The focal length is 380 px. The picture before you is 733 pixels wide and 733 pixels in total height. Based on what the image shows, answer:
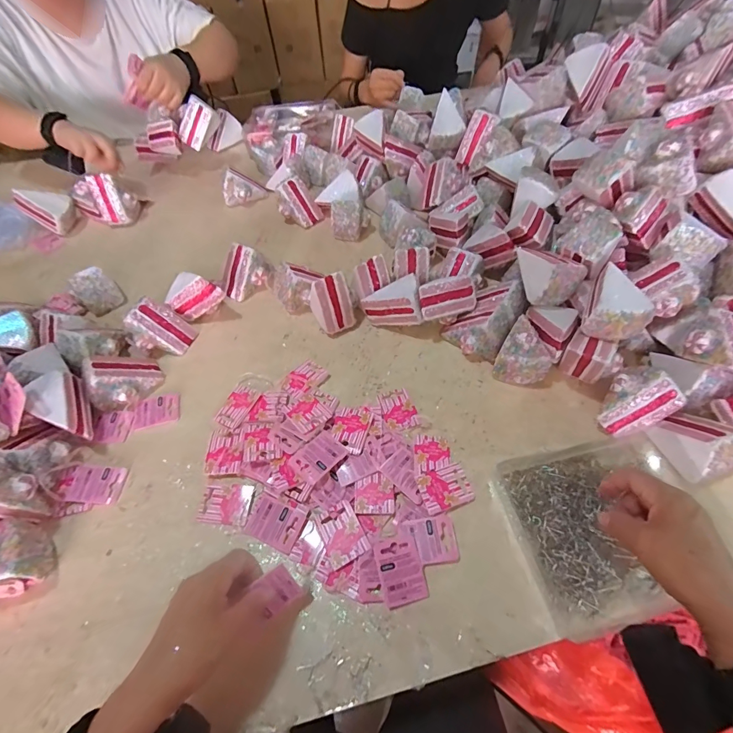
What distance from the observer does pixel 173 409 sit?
543 mm

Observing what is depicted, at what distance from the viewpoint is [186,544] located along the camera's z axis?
44.0 cm

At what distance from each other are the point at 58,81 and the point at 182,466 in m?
1.102

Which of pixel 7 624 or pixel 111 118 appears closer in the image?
pixel 7 624

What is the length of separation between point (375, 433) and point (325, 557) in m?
0.154

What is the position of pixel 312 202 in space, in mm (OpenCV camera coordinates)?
(-109, -327, 772)

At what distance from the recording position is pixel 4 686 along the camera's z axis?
37.8 cm

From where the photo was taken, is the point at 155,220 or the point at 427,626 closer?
the point at 427,626

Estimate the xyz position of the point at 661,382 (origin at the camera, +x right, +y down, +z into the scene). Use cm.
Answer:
(34.9, 2.0, 44.2)

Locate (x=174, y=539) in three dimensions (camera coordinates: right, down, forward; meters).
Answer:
(-0.225, 0.204, 0.444)

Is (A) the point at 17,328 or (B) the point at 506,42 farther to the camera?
(B) the point at 506,42

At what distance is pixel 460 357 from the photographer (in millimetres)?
559

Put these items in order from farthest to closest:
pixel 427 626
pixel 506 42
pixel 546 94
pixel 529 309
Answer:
pixel 506 42
pixel 546 94
pixel 529 309
pixel 427 626

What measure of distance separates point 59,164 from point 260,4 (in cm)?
174.9

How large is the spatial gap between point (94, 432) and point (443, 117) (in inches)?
32.09

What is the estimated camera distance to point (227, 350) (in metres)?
0.595

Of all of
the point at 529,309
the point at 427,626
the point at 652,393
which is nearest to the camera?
the point at 427,626

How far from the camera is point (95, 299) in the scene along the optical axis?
0.642 meters

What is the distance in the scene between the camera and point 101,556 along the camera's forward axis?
440 mm

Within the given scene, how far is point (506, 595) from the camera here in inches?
15.31

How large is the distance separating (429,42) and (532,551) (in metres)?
1.398

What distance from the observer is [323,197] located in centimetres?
76.5

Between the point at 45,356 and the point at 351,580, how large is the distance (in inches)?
20.15
